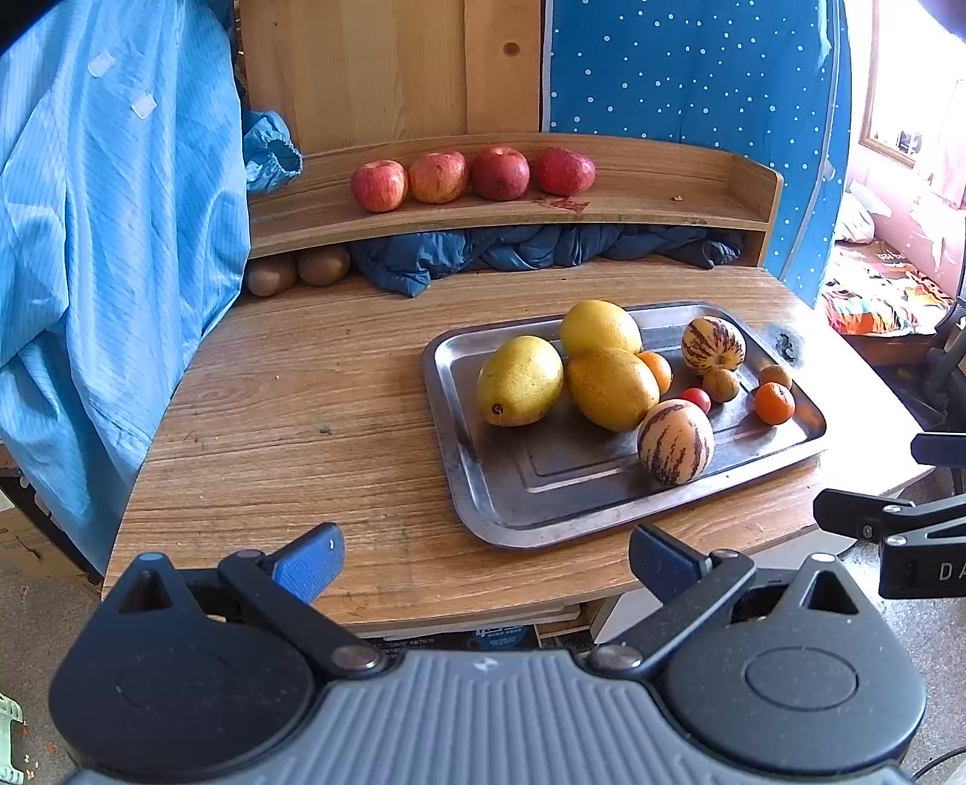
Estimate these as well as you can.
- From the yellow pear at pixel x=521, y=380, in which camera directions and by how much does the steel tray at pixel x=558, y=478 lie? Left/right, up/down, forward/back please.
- Right: 23 millimeters, down: 60 millimeters, forward: 2 millimeters.
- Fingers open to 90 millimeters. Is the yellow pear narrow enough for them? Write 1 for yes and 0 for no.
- 1
